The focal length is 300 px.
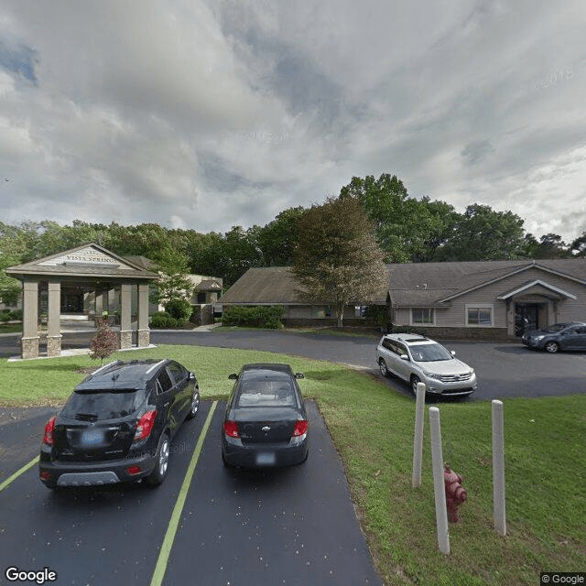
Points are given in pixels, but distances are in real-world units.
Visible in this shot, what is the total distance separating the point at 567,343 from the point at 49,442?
71.9 feet

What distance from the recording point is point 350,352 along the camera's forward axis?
16734 mm

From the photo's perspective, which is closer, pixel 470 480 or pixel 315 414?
pixel 470 480

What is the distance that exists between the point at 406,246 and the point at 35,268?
39915 millimetres

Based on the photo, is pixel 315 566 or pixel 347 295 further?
pixel 347 295

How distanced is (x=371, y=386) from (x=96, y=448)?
828 cm

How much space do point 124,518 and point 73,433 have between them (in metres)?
1.38

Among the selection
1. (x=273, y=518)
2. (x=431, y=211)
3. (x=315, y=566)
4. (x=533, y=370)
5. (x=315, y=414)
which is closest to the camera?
(x=315, y=566)

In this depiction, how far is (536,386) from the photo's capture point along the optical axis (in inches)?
411

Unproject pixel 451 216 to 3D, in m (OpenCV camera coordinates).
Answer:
(26.85, -12.92, 50.50)

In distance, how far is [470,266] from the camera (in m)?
29.0

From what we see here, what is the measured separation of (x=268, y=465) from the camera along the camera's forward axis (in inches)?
183

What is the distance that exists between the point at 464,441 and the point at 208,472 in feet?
16.2

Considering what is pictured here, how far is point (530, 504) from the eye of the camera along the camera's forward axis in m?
4.21

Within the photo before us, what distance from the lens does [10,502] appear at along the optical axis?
4.41 m

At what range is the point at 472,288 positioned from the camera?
21.7 metres

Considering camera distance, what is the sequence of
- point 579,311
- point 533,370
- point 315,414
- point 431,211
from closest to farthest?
point 315,414 → point 533,370 → point 579,311 → point 431,211

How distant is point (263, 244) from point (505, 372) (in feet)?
143

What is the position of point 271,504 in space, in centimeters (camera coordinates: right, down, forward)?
(-32, 312, 441)

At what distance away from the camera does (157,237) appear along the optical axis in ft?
162

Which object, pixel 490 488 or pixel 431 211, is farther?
pixel 431 211

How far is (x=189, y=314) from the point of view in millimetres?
30484

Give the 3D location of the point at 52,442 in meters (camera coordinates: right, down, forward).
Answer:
(-3.49, 2.17, 4.34)
